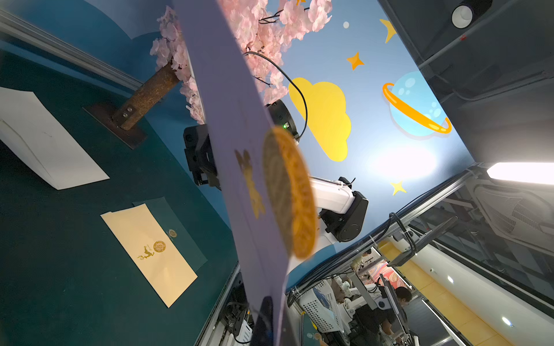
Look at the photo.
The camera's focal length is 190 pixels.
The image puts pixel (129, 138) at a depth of 57.8 cm.
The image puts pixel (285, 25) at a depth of 50.1 cm.
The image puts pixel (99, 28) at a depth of 50.1 cm.
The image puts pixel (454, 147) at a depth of 73.0 cm.
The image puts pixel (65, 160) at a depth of 37.7 cm.
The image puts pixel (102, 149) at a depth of 47.0 cm.
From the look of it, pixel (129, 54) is 59.9 cm from the camera.
